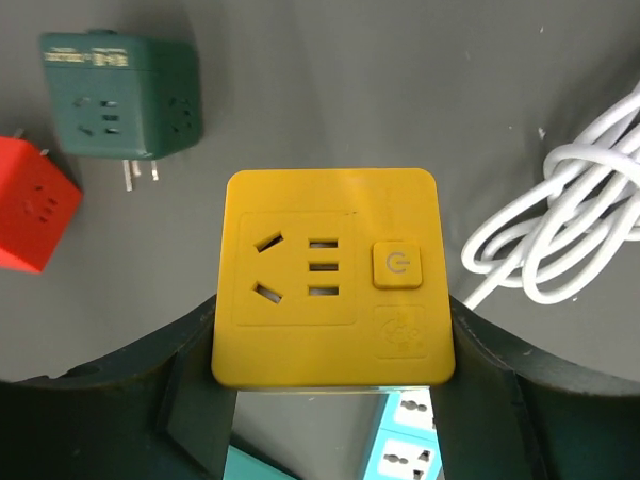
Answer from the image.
- What's the depth of pixel x=514, y=417 in this frame?
- 6.6 cm
- does the camera sit more than 14 cm from pixel x=260, y=240
(yes/no)
- no
- Estimate the distance between the camera and pixel x=565, y=54.
- 20.6 cm
